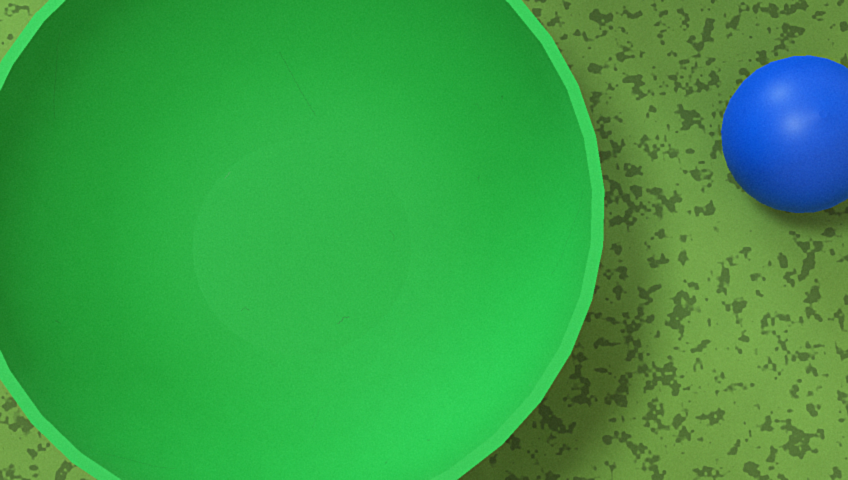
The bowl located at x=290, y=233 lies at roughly 39.7 cm from the camera.
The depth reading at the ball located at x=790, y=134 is 36.4 cm.
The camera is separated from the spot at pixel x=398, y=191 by 39.9 cm.
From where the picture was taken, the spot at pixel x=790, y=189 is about 37.1 cm away.
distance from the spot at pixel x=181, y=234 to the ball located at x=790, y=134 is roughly 16.8 cm
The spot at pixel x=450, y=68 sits 38.4 cm from the camera.
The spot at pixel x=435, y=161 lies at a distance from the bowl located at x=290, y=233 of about 4.6 cm.
